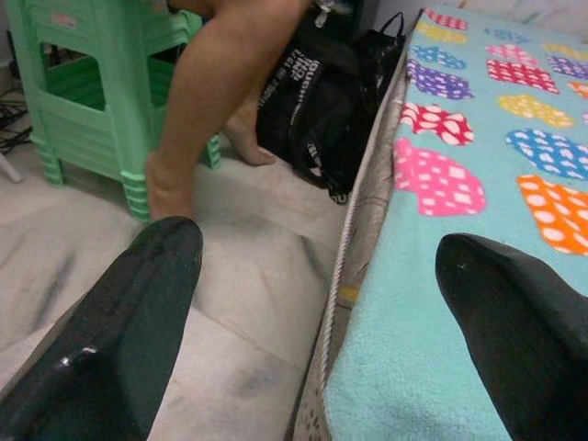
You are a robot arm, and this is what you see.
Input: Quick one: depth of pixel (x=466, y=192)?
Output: Approximately 41.2cm.
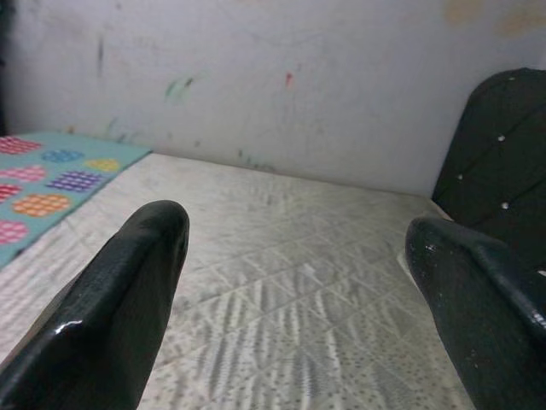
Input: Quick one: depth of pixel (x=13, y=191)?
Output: Approximately 97.0cm.
